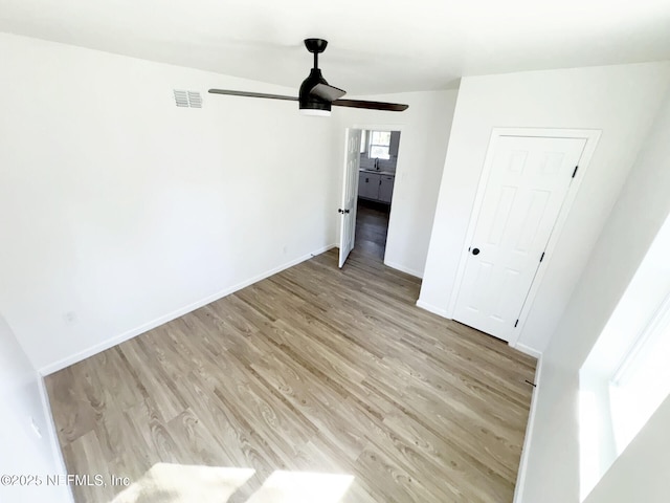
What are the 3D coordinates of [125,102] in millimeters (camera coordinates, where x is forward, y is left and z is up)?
(2133, 1684, 1197)

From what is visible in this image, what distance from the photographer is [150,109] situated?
2.27 meters

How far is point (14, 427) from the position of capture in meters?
1.13

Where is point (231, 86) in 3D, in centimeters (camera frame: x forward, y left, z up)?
(274, 106, 170)

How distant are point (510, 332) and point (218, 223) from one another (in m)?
3.38

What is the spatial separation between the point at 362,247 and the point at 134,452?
13.0ft

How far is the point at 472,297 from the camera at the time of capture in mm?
2924

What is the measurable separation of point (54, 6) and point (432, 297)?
12.0 feet

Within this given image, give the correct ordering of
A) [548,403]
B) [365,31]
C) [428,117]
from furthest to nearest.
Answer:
[428,117], [548,403], [365,31]

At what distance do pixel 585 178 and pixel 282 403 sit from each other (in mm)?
2952

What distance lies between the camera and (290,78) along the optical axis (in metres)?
2.76

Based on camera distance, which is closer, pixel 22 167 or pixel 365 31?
pixel 365 31

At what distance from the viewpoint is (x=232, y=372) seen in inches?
91.4

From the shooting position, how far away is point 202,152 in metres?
2.69

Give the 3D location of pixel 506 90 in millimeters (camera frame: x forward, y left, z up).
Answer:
(2229, -1435, 1347)

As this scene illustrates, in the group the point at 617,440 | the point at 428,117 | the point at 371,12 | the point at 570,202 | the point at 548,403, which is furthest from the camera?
the point at 428,117

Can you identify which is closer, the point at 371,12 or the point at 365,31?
the point at 371,12

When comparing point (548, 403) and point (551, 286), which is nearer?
point (548, 403)

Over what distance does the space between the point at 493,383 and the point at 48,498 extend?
291 centimetres

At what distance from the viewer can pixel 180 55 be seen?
2.06 m

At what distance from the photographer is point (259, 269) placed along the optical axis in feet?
12.2

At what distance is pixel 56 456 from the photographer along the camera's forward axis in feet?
5.24

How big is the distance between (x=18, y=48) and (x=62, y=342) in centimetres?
214
